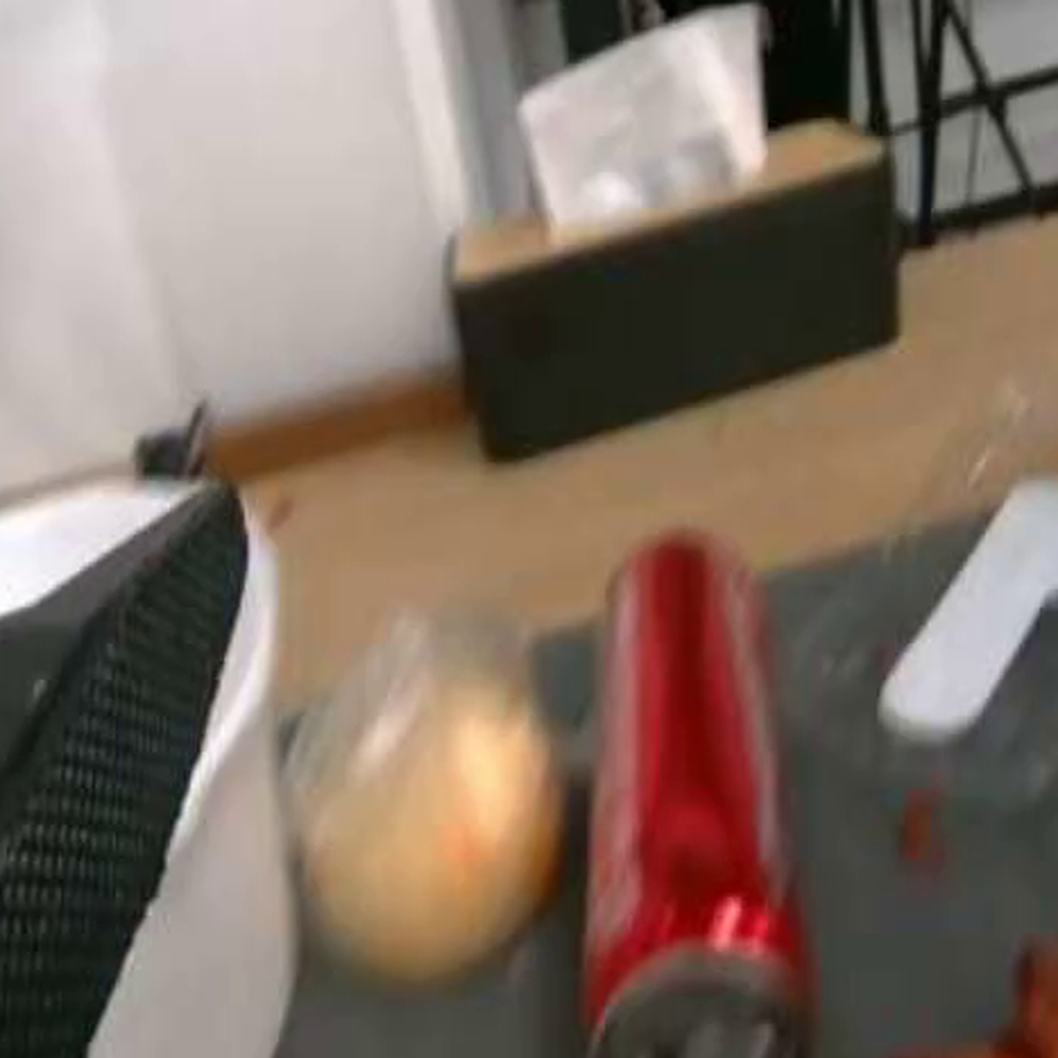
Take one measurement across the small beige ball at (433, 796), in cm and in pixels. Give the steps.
Actual span ≈ 7.7 cm
Opposite edges: (289, 819), (558, 777)
Span in pixels = √((558 − 289)² + (819 − 777)²) = 272 px
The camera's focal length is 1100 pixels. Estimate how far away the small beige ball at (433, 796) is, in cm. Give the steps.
Distance = focal length × actual span / span in pixels = 1100 × 7.7 / 272 = 31.1 cm
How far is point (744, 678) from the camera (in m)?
0.300
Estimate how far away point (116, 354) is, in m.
0.638
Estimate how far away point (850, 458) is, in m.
0.488
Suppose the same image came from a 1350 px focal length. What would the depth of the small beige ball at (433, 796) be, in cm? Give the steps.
Distance = focal length × actual span / span in pixels = 1350 × 7.7 / 272 = 38.2 cm
